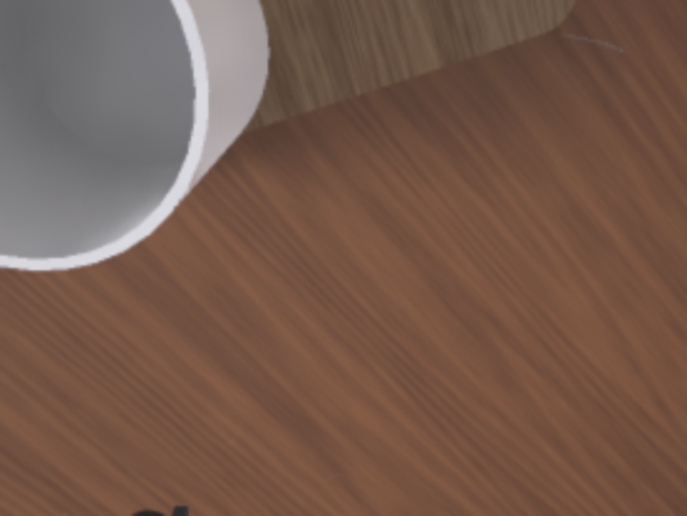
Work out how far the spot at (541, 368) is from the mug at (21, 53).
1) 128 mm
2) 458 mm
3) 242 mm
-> 3) 242 mm
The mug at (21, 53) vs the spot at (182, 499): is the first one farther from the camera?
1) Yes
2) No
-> 2) No
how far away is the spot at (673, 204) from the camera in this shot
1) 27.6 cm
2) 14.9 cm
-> 1) 27.6 cm
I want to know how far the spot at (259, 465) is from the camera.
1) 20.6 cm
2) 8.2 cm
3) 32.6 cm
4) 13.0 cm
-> 3) 32.6 cm
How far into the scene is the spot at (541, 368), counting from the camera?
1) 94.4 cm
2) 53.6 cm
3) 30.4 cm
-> 3) 30.4 cm
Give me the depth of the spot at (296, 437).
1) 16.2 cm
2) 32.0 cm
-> 2) 32.0 cm
